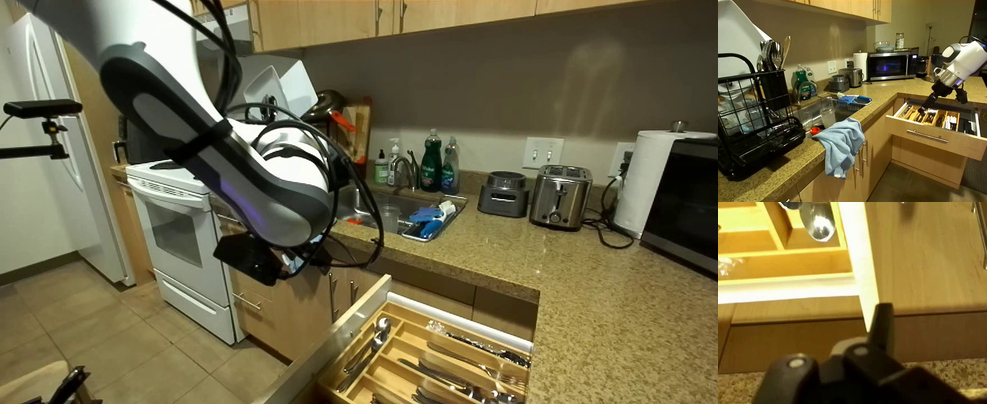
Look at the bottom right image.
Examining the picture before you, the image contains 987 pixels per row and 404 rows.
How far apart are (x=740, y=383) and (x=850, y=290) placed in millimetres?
172

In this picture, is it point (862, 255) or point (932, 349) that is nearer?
point (862, 255)

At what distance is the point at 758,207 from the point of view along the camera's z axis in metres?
0.341

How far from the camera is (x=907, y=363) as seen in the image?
1.535 ft

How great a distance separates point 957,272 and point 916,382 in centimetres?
47.6

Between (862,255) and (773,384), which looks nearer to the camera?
(773,384)

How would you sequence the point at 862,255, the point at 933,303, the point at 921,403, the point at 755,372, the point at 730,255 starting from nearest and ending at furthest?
the point at 921,403
the point at 862,255
the point at 730,255
the point at 755,372
the point at 933,303

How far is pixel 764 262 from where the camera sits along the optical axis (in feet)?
1.317

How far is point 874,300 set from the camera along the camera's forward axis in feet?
1.123

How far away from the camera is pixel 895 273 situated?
560mm

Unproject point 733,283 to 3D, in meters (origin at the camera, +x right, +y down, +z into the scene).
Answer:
(-0.119, -0.021, 0.402)

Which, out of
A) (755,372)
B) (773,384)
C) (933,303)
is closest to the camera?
(773,384)

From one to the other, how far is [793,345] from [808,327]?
0.097 feet

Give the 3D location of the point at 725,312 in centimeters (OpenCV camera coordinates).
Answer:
(-17.3, 1.1, 55.0)

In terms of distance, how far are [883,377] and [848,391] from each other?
0.80 inches

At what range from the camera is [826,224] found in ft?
1.154

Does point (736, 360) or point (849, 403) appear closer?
point (849, 403)

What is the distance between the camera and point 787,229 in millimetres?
390

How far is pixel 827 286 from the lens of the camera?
39.1cm

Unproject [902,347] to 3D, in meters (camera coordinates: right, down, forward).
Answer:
(0.069, 0.061, 0.491)

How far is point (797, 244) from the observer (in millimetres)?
389

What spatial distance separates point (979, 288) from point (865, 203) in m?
0.312

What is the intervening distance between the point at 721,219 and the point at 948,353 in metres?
0.310
